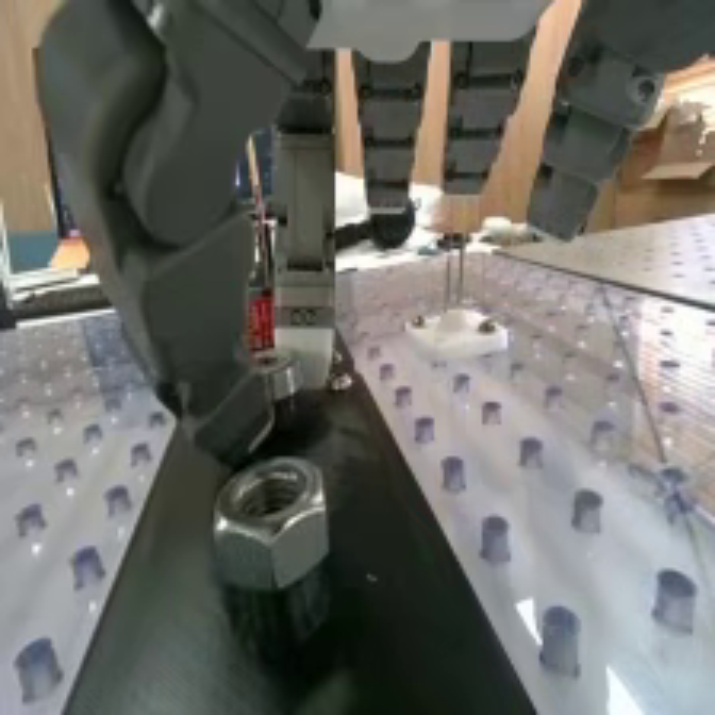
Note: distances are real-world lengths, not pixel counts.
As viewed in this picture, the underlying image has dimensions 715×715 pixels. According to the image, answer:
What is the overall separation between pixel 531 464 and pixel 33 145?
306.6 centimetres

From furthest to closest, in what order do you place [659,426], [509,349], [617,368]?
[509,349] → [617,368] → [659,426]

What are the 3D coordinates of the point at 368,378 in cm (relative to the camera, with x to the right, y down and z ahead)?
(0.3, 0.7, 19.1)

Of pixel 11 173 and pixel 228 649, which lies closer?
pixel 228 649

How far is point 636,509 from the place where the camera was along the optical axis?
0.337ft

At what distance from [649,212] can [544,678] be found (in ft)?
10.601

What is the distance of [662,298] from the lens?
0.246m

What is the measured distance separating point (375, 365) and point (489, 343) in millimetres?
52

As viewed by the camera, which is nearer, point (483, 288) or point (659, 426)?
point (659, 426)

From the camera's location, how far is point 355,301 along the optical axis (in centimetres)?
31.4

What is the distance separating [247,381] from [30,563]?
68mm

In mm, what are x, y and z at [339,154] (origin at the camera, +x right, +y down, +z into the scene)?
(-125, -854, 2463)

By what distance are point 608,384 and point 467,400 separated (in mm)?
51

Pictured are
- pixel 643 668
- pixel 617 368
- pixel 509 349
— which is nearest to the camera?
pixel 643 668

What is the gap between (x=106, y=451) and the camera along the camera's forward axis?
160mm

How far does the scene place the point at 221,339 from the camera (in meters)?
0.086

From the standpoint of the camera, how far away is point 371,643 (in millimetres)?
72

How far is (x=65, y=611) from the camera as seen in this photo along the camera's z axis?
9.7 centimetres

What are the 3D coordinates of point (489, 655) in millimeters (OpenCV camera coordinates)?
(20, 35, 68)

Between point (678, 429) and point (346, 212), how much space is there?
1020 mm

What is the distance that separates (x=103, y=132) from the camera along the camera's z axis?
62mm

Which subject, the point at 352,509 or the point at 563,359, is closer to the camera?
the point at 352,509

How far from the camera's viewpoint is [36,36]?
2.320 metres
